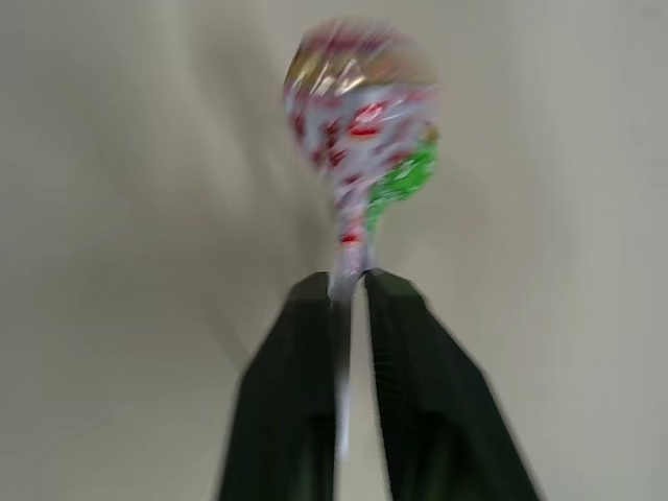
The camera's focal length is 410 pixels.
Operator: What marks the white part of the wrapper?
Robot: It has small red or pink markings scattered over it.
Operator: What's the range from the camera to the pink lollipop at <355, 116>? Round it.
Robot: Roughly 9 centimeters
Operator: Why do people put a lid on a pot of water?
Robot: A lid traps heat, so the water boils faster.
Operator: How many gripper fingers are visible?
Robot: Two fingers
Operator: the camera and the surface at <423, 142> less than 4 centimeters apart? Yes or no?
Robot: No
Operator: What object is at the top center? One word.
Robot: Lollipop
